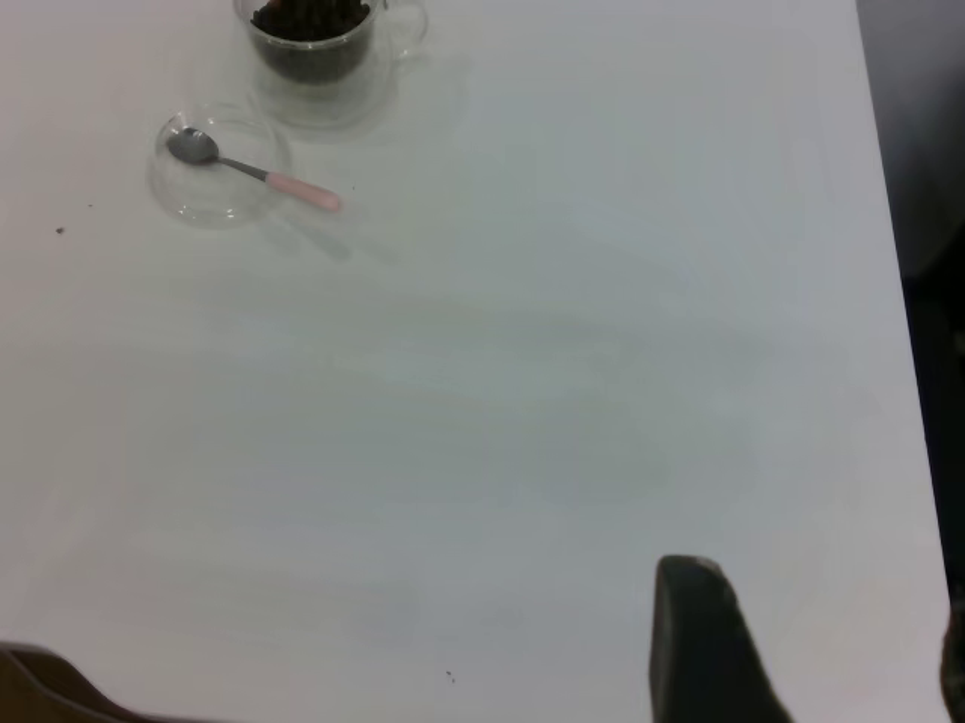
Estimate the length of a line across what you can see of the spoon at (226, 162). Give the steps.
Real span ≈ 11.0 cm
Edges: (171, 137), (328, 210)
Span in pixels = √((328 - 171)² + (210 - 137)²) = 173 px
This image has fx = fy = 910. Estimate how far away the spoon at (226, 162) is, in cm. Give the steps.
Distance from the camera = focal length × real span / span in pixels = 910 × 11.0 / 173 = 57.9 cm
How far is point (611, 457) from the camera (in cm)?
50.0
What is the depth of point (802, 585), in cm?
47.3
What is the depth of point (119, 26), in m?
0.629
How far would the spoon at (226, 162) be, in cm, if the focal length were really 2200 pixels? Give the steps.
Distance from the camera = focal length × real span / span in pixels = 2200 × 11.0 / 173 = 139.9 cm
